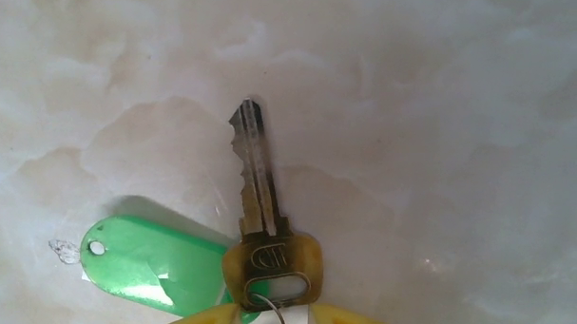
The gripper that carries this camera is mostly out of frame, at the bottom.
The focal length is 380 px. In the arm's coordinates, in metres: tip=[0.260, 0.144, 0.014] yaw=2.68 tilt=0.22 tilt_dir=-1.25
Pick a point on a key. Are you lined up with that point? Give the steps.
Key: pixel (271, 252)
Spot straight below the gripper: (277, 312)
Gap right in the picture ≈ -0.002 m
Gap up in the picture ≈ 0.017 m
Picture right, in the arm's axes = (cos(yaw), sin(yaw)) = (cos(2.68), sin(2.68)) = (-0.895, 0.445)
Picture up, in the arm's axes = (-sin(yaw), cos(yaw)) = (-0.445, -0.895)
Move = gap right * picture right + gap up * picture up = -0.002 * (-0.895, 0.445) + 0.017 * (-0.445, -0.895) = (-0.006, -0.016) m
Target = tip + move = (0.260, 0.144) + (-0.006, -0.016) = (0.254, 0.128) m
Length of the move = sqrt((-0.006)^2 + (-0.016)^2) = 0.017 m
Lined up (within 0.02 m)? 0.017 < 0.02, so yes
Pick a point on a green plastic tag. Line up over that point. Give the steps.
Green plastic tag: pixel (157, 266)
Spot straight below the gripper: (277, 312)
Gap right in the picture ≈ -0.032 m
Gap up in the picture ≈ 0.011 m
Picture right, in the arm's axes = (cos(yaw), sin(yaw)) = (cos(2.68), sin(2.68)) = (-0.895, 0.445)
Picture up, in the arm's axes = (-sin(yaw), cos(yaw)) = (-0.445, -0.895)
Move = gap right * picture right + gap up * picture up = -0.032 * (-0.895, 0.445) + 0.011 * (-0.445, -0.895) = (0.024, -0.024) m
Target = tip + move = (0.260, 0.144) + (0.024, -0.024) = (0.284, 0.120) m
Length of the move = sqrt(0.024^2 + (-0.024)^2) = 0.034 m
Already lined up (within 0.02 m)? 0.034 >= 0.02, so no
